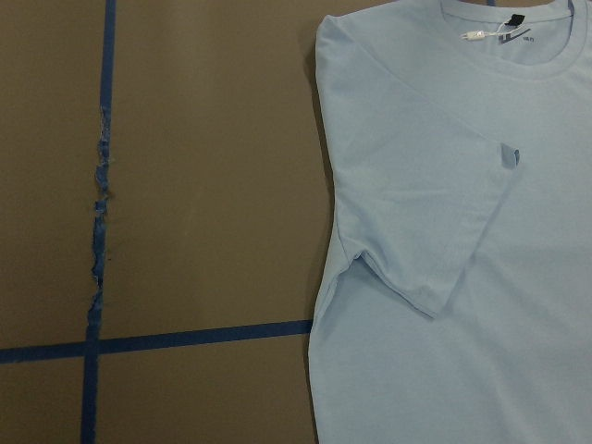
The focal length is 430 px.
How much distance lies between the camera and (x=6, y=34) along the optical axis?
39.0 cm

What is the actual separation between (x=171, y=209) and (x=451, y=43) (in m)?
0.328

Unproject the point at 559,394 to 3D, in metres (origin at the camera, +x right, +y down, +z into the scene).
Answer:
(0.200, 0.130, 0.326)

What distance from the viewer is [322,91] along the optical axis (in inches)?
15.95

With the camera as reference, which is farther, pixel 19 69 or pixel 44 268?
pixel 19 69

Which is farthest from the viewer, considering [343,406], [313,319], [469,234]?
[469,234]

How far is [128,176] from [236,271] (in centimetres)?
12.1

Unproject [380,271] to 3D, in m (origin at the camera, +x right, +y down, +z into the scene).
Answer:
(0.067, 0.037, 0.341)

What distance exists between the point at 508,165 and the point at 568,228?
0.075 meters

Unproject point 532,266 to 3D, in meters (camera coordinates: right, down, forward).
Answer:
(0.198, 0.036, 0.361)

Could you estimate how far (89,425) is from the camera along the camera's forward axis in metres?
0.288

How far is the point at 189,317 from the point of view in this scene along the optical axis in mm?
320

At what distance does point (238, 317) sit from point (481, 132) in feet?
0.928

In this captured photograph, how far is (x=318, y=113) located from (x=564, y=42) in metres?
0.293

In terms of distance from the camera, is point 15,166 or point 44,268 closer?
point 44,268

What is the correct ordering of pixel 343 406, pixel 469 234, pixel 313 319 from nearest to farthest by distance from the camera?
pixel 343 406 < pixel 313 319 < pixel 469 234

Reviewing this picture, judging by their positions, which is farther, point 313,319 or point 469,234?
point 469,234

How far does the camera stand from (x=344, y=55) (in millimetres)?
424

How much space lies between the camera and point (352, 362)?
319mm

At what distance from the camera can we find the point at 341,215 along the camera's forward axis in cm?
35.5

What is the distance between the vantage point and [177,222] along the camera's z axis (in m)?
0.345

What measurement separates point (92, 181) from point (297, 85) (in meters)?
0.201

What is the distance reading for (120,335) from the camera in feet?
1.019
